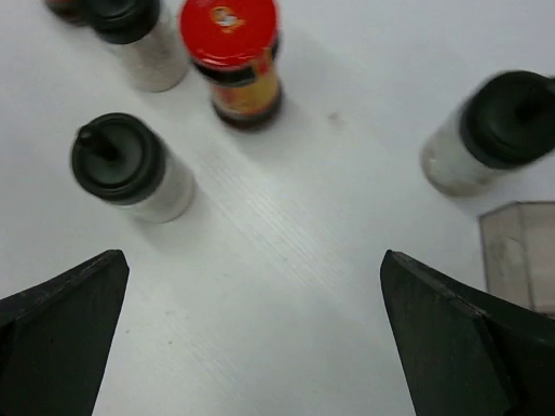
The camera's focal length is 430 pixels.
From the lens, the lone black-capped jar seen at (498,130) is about 10.8 inches away.
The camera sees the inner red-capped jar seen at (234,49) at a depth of 10.3 inches.
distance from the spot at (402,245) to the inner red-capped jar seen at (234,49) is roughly 8.5 inches
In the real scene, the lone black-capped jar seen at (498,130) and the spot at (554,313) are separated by 7.0 inches, point to point.
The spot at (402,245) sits 14.6 inches from the camera.
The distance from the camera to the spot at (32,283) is 14.6 inches.
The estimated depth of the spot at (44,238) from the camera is 14.9 inches.
